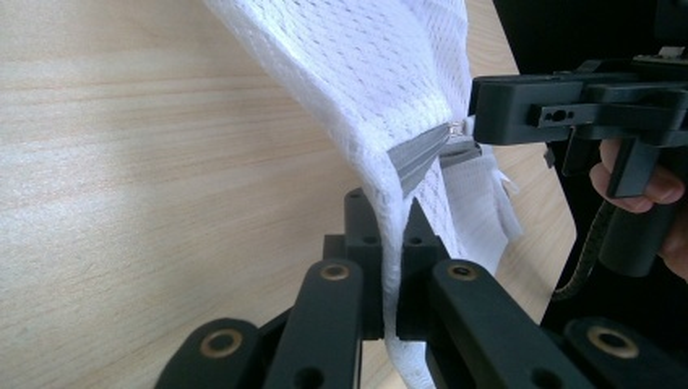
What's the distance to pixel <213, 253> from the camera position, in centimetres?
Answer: Around 12.2 centimetres.
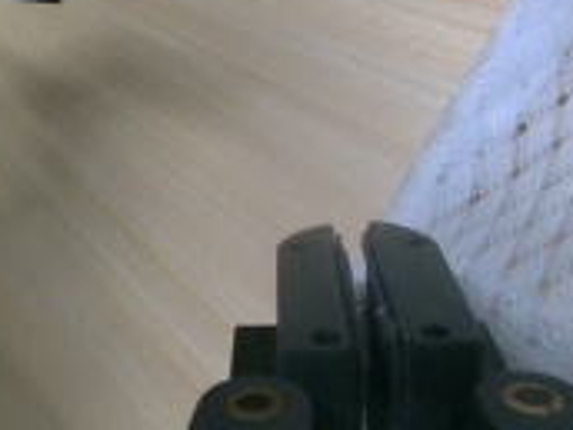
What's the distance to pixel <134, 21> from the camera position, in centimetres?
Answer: Around 19.7 centimetres.
